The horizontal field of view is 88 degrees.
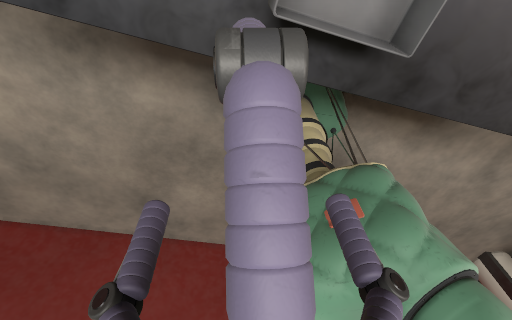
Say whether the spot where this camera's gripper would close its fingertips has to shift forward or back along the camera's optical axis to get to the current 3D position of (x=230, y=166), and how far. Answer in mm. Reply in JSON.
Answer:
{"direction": "back", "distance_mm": 89}

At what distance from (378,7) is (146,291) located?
392mm

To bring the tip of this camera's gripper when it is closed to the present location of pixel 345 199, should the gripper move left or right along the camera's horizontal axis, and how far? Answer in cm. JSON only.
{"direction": "right", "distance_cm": 5.2}

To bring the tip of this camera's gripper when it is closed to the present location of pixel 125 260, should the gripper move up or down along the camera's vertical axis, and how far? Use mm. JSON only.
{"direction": "down", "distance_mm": 42}

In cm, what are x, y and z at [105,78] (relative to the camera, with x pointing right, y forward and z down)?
(-69.5, 122.2, -37.6)

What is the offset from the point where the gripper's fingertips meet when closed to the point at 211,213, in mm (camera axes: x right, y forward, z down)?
(-310, 1733, 375)

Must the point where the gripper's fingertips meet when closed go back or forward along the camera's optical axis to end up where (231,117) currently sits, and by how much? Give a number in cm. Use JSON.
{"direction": "back", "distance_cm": 8.8}

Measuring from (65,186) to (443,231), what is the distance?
9.210ft

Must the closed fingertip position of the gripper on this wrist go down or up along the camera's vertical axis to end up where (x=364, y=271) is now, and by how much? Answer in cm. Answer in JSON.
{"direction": "down", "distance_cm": 4.6}

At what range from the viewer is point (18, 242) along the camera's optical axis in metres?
1.699

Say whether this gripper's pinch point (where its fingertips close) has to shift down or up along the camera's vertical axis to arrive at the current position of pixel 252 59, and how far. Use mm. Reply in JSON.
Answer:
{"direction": "up", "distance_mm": 18}

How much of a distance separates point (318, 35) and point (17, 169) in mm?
1873

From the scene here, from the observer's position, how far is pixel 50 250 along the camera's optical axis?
5.628 ft

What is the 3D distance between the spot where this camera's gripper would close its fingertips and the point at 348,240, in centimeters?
6.0

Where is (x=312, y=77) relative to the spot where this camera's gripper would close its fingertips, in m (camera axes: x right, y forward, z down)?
(0.088, 0.263, -0.124)

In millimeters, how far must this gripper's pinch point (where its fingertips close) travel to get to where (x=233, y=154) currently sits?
90

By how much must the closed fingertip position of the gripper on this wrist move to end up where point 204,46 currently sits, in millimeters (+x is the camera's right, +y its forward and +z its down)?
(-66, 226, -154)

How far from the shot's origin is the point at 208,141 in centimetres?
147.8

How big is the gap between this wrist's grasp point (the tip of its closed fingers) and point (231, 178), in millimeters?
90

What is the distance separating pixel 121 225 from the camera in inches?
74.22
